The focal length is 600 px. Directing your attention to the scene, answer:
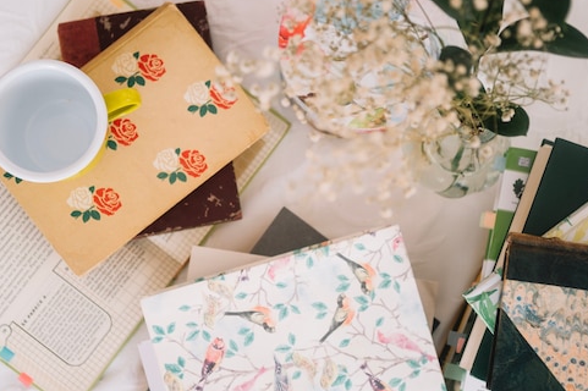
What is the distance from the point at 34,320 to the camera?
0.75 metres

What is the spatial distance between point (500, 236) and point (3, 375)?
24.9 inches

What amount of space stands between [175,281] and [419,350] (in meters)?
0.32

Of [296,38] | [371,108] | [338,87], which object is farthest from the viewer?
[296,38]

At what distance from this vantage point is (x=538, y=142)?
2.52 feet

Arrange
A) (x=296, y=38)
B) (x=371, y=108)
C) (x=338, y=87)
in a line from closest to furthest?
(x=338, y=87)
(x=371, y=108)
(x=296, y=38)

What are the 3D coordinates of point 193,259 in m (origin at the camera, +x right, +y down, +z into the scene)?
(-0.12, 0.08, 0.73)

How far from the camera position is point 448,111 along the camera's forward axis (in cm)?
53

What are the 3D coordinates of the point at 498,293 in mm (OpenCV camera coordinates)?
(205, 99, 605)

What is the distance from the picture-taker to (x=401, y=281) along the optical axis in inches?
26.6

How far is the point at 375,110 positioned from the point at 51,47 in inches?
17.5

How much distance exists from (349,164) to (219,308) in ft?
0.93

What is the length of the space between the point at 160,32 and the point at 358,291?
15.1 inches

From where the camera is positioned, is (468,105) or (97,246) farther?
(97,246)

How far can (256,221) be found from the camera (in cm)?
78

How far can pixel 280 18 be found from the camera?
748 millimetres

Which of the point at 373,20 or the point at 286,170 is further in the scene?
the point at 286,170

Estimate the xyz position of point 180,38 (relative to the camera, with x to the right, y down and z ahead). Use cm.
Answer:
(-14, -19, 71)

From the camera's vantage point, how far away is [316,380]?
0.66 m

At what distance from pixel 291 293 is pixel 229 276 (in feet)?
0.24

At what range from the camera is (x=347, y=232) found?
78 cm

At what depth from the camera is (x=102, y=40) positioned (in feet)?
2.45

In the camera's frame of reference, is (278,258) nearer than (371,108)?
No
